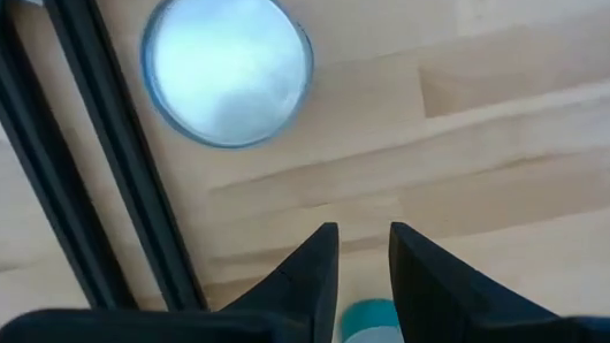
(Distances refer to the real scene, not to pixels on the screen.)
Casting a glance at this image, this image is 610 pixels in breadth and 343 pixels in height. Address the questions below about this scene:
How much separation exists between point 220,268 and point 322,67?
0.170 meters

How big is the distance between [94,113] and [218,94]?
12.8 centimetres

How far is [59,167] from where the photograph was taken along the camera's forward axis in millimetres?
256

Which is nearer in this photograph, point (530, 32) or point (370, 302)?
point (530, 32)

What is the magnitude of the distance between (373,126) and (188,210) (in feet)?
0.483

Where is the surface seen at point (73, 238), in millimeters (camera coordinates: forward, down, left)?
(269, 47, 162)

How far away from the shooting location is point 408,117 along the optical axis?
0.252 metres

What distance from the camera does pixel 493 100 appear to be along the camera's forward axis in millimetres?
245

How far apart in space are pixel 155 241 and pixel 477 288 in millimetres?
249

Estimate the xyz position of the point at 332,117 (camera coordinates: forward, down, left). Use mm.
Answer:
(254, -36, -19)

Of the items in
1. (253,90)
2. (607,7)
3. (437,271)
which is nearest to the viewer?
(437,271)

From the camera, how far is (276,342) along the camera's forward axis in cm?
3.6

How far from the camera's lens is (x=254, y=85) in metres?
0.156

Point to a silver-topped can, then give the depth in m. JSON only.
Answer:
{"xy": [228, 62], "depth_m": 0.153}

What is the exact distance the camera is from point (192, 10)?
14.8 cm

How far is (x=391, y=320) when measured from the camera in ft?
0.893

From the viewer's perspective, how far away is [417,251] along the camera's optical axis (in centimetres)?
8.3

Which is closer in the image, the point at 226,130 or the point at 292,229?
the point at 226,130
